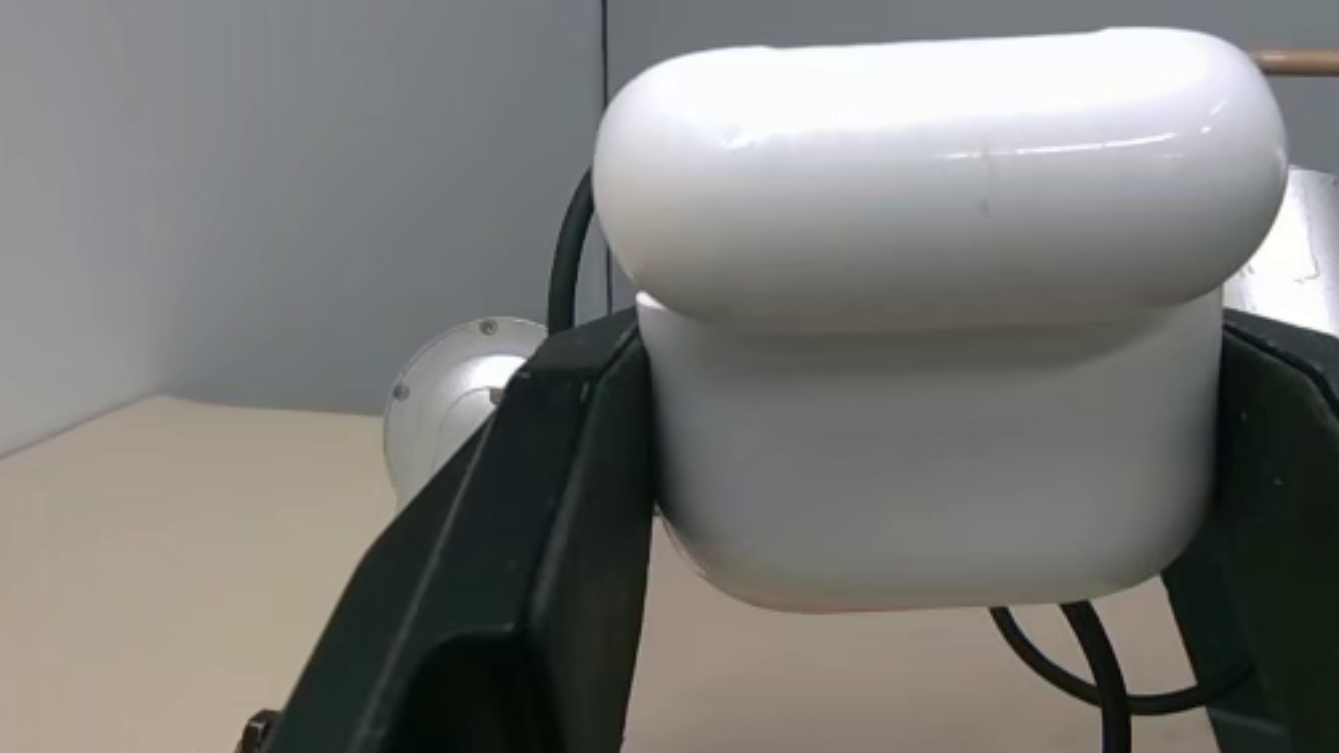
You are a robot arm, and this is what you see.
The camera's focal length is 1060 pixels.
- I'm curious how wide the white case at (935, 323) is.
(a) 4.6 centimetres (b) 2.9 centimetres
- (a)
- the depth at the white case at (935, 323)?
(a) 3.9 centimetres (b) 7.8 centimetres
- (b)
